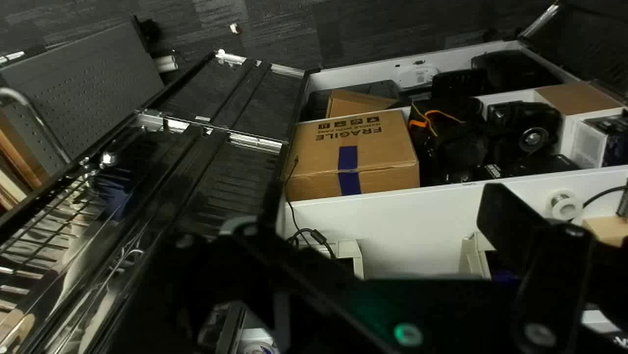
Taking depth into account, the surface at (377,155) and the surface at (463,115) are 29cm apart.
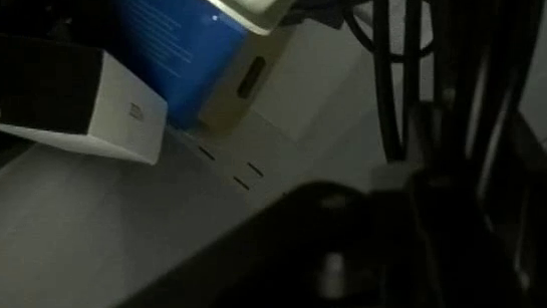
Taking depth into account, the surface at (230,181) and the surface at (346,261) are 49cm apart.
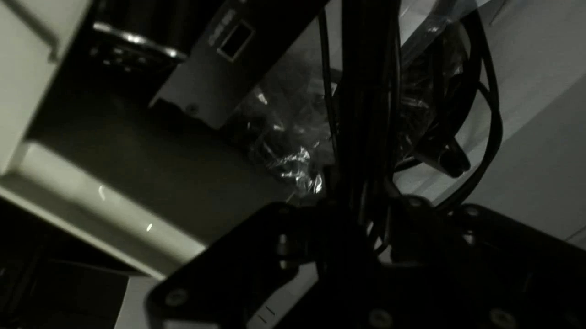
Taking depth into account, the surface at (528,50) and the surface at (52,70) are 33cm apart.
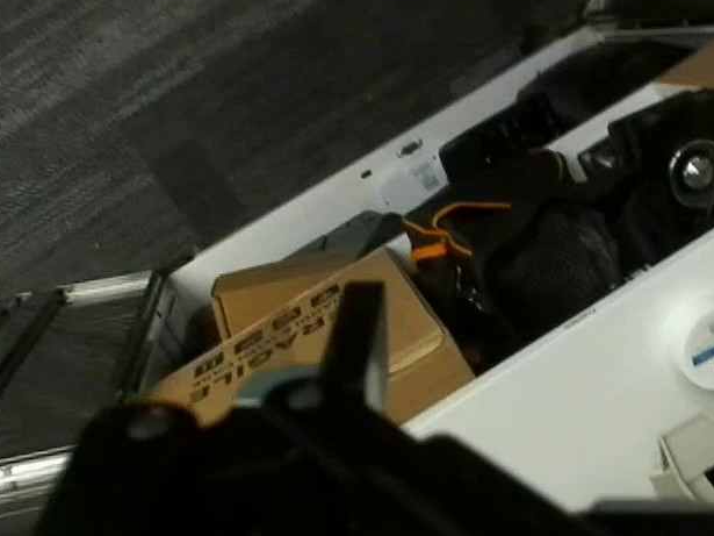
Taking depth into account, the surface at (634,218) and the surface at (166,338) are 70cm apart.
